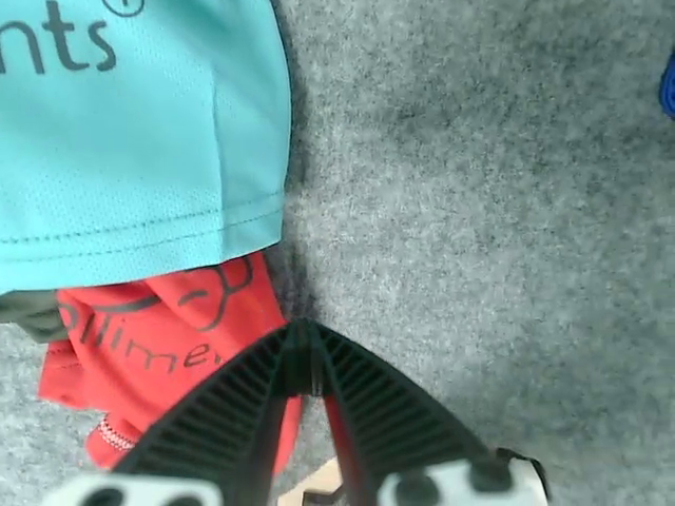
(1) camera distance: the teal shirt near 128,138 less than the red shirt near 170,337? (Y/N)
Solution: Y
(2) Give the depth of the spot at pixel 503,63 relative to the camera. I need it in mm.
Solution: Maybe 188 mm.
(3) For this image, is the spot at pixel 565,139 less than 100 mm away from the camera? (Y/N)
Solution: N
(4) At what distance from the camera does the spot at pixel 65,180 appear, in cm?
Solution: Somewhere near 12.5 cm.
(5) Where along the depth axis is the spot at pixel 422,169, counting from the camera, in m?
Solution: Close to 0.201 m.
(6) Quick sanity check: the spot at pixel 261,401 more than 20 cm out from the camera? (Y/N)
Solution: N
